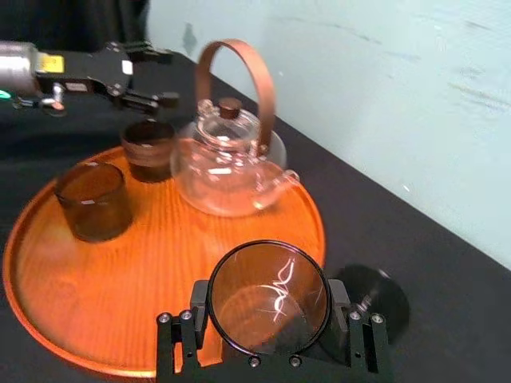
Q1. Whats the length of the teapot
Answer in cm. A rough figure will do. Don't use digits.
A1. nineteen centimetres

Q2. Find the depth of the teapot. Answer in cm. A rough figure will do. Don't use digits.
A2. thirty-four centimetres

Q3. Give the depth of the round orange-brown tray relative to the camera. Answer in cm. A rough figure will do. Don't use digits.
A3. twenty-nine centimetres

